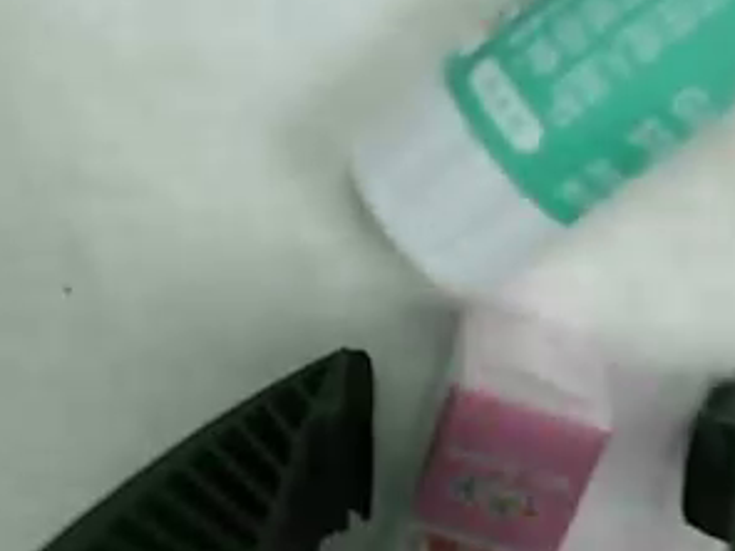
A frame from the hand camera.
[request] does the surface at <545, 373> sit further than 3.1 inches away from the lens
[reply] yep
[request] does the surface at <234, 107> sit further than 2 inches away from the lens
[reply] yep
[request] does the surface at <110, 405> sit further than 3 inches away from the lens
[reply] yep
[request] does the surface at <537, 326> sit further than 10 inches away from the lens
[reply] nope
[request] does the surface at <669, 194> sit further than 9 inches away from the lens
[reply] nope
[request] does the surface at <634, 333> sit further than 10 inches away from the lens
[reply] nope
